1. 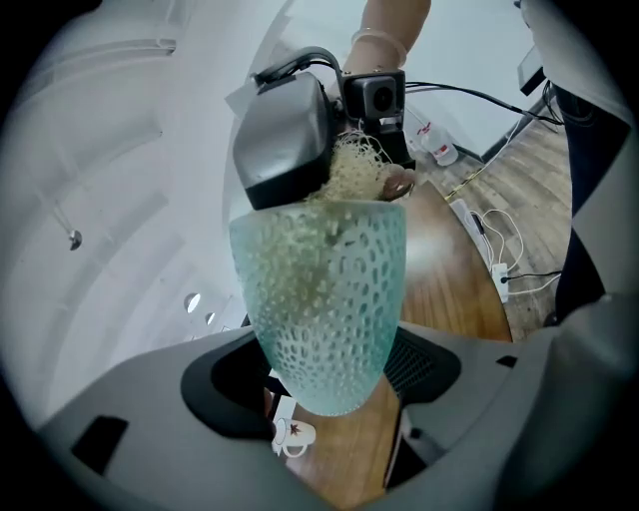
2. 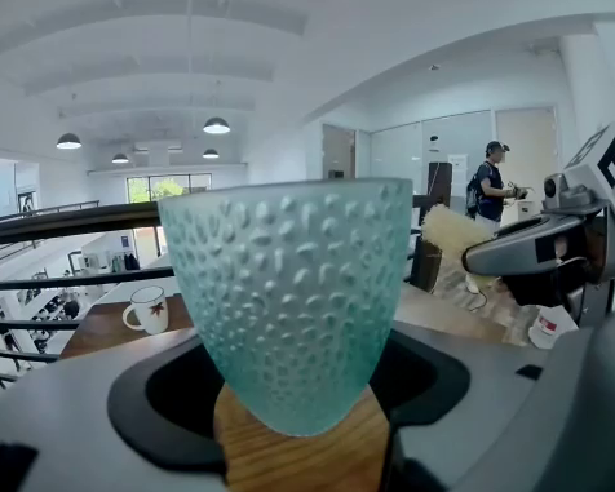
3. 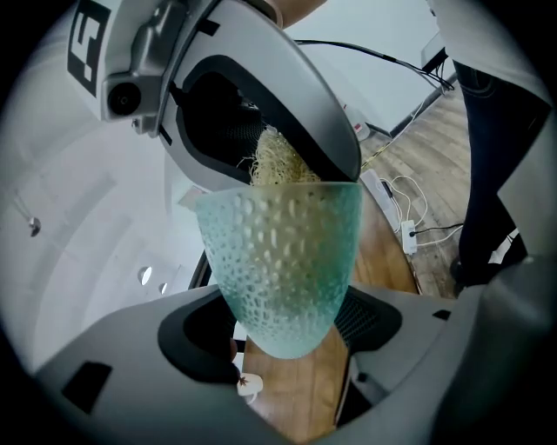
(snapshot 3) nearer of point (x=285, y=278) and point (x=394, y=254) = point (x=285, y=278)
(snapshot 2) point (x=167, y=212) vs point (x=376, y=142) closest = point (x=167, y=212)
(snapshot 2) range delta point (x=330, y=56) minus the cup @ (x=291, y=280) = 184.5 centimeters
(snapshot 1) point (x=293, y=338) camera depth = 6.8 centimeters
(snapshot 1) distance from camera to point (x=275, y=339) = 7.1 centimeters
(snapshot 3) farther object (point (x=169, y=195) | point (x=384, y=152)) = point (x=169, y=195)
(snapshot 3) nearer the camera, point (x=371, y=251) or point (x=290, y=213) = point (x=290, y=213)
